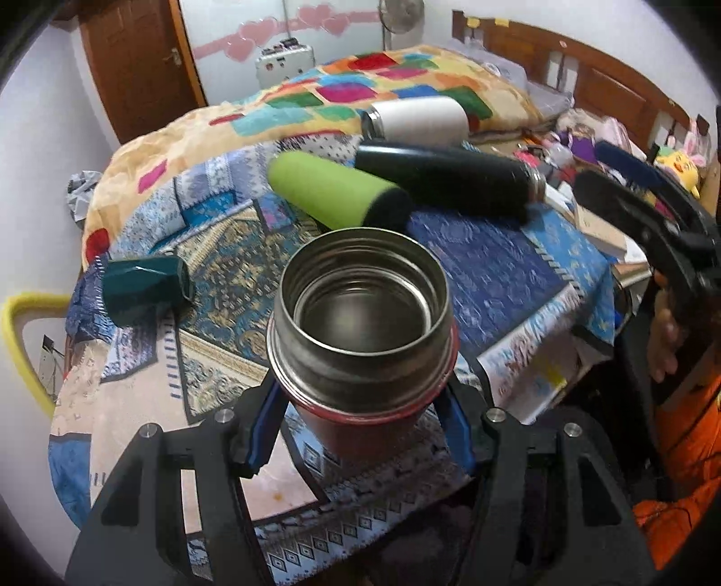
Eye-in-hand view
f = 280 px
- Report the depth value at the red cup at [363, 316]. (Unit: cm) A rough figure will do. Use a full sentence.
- From the viewpoint of this photo, the red cup at [363, 316] is 11 centimetres away.
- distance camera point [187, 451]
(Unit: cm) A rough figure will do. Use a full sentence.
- The scene depth at point [187, 451] is 6 centimetres.
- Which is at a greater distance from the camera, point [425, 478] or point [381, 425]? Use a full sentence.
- From the camera's viewpoint, the farther of point [425, 478] and point [381, 425] is point [425, 478].
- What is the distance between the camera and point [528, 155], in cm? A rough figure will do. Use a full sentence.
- Looking through the camera, point [528, 155] is about 68 centimetres away.
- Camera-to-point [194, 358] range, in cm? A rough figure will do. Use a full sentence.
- Point [194, 358] sits 21 centimetres from the camera.
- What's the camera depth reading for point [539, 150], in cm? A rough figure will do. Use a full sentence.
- As far as I can tell, point [539, 150] is 71 centimetres from the camera.
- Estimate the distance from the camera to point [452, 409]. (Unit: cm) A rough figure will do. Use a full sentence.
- The camera is separated from point [452, 409] by 8 centimetres.
